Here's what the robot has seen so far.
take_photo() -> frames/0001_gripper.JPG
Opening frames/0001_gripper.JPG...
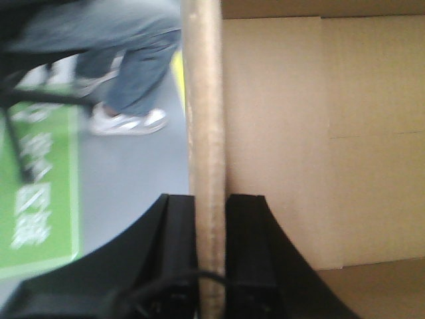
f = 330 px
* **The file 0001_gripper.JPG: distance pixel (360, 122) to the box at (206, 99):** 28.1 cm
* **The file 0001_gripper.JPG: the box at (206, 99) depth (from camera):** 8.7 cm
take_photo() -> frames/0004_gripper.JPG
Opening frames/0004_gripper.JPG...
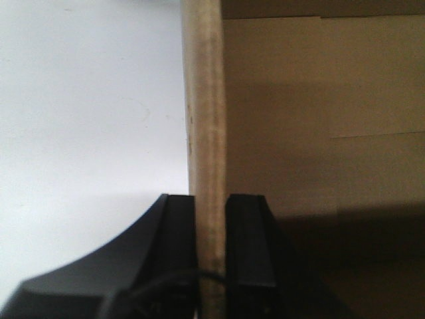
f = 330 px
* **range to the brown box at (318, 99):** 33.1 cm
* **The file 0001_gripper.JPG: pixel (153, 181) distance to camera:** 105.8 cm
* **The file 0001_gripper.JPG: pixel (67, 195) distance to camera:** 102.1 cm
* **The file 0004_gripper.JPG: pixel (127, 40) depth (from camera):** 42.0 cm
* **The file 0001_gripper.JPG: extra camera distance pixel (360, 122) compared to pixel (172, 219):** 22.5 cm
